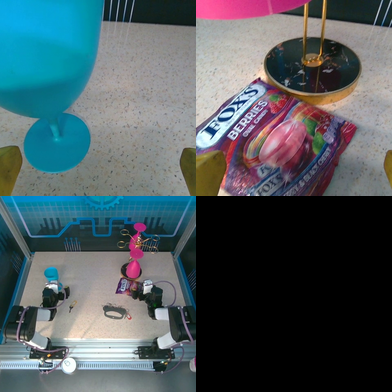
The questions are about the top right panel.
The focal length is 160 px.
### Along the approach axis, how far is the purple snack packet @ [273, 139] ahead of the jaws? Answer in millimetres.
51 mm forward.

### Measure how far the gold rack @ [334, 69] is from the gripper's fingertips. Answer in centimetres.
Around 17.4 cm to the gold rack @ [334, 69].

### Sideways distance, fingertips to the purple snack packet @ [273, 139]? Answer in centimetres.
2.9 cm left.

